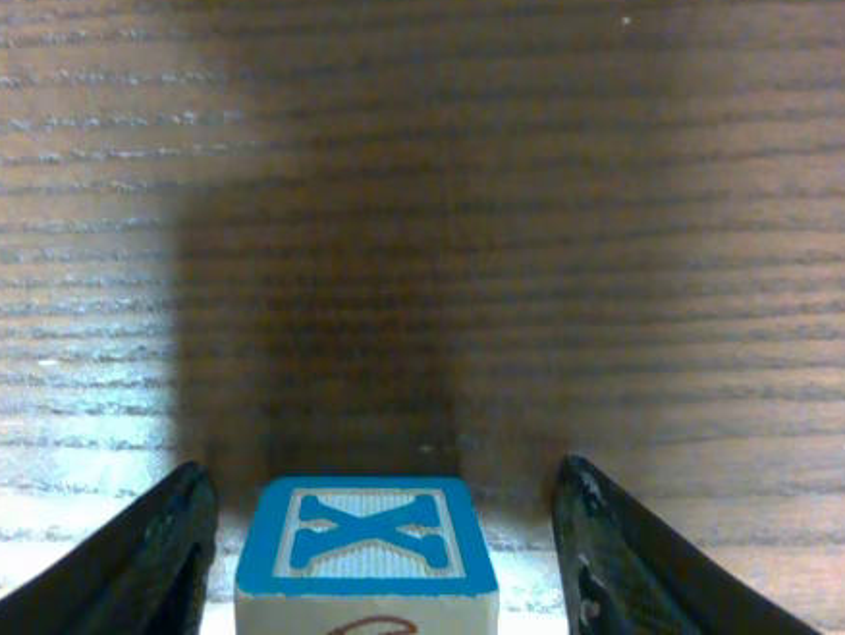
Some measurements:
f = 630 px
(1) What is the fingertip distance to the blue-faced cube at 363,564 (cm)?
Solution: 2.1
